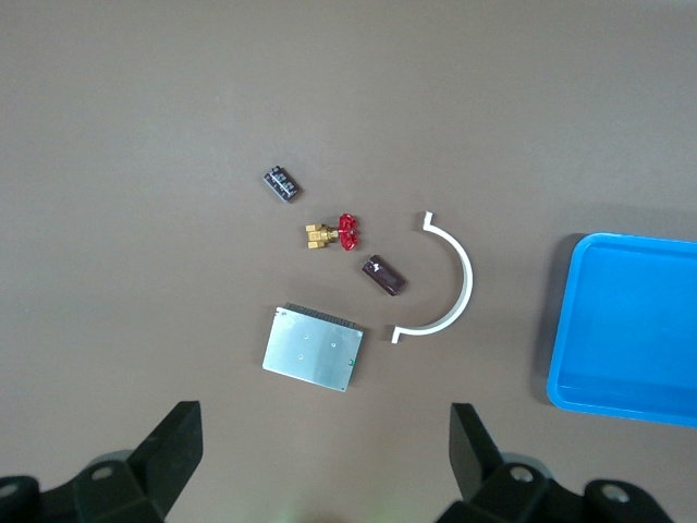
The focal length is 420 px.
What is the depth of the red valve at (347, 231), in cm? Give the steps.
Physical size ≈ 5.0 cm
Edge pixels: (347, 214), (347, 250)
Size in pixels = 250 - 214 = 36 px
Distance = focal length * physical size / size in pixels = 420 * 5.0 / 36 = 58.3 cm
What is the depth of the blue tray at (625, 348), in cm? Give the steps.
Physical size ≈ 26.1 cm
Edge pixels: (620, 416), (640, 237)
Size in pixels = sqrt((640 - 620)^2 + (416 - 237)^2) = 180 px
Distance = focal length * physical size / size in pixels = 420 * 26.1 / 180 = 60.9 cm
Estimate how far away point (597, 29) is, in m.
0.564
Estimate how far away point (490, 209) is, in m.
0.608
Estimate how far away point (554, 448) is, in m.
0.656
